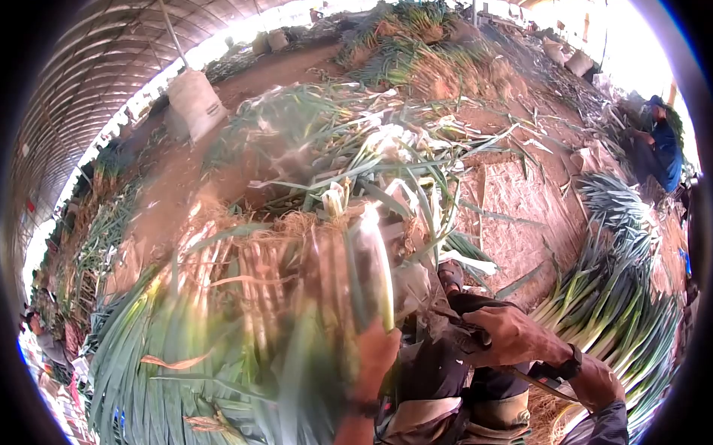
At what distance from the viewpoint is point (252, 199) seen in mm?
1235

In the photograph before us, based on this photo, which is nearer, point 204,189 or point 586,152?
point 586,152

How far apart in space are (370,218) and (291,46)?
213.25 inches

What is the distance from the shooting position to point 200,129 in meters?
1.874

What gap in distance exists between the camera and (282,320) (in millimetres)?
499

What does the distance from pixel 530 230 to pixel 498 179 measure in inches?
12.78

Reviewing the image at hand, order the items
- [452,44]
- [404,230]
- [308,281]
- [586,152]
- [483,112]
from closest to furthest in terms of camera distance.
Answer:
1. [308,281]
2. [404,230]
3. [586,152]
4. [483,112]
5. [452,44]

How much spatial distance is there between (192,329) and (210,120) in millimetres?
2225

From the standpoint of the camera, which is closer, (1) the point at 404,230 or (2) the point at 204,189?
(1) the point at 404,230

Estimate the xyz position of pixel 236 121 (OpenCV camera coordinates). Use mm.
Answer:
(-996, -859, 1621)

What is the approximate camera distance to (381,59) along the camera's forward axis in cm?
173.3

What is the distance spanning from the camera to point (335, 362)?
0.451m

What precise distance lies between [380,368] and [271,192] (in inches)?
43.28

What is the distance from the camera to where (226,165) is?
5.008ft

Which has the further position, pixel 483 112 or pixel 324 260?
pixel 483 112

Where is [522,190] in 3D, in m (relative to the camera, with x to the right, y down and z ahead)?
(0.850, -0.175, 0.961)

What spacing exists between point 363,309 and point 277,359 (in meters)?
0.238

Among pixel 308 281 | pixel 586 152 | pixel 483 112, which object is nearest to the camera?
pixel 308 281

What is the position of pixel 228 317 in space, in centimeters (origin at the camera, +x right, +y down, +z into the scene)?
(-31.8, 23.1, 47.5)

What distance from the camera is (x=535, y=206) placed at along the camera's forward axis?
89.3cm

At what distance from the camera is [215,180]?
1494mm

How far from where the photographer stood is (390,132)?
4.120 ft

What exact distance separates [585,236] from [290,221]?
1308mm
